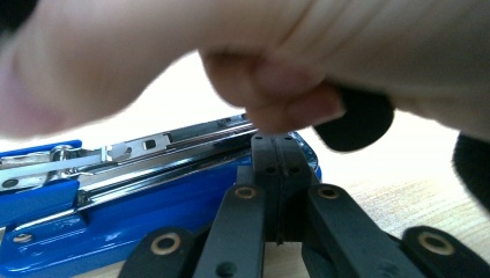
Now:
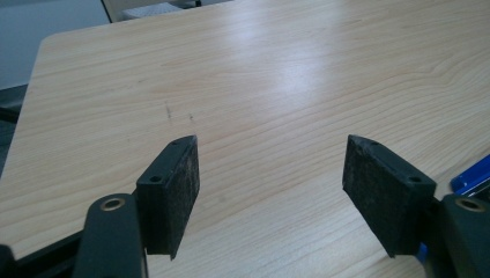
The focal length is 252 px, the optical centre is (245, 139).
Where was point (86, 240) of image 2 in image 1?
on the gripper
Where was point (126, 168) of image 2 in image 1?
out of view
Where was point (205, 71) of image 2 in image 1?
out of view
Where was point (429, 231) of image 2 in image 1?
on the gripper
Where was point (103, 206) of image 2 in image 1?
on the gripper
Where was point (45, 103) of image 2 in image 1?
out of view
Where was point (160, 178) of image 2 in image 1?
on the gripper
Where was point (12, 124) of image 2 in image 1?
out of view
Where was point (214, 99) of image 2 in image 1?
out of view
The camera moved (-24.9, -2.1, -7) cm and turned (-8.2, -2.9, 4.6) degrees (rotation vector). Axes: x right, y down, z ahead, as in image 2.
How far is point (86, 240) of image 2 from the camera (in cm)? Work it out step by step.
Same point in image 1: it moves with the camera, so can't triangulate
Depth ≈ 5.5 cm
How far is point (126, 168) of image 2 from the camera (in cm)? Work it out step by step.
Same point in image 1: out of view, so can't triangulate
Depth ≈ 21.6 cm
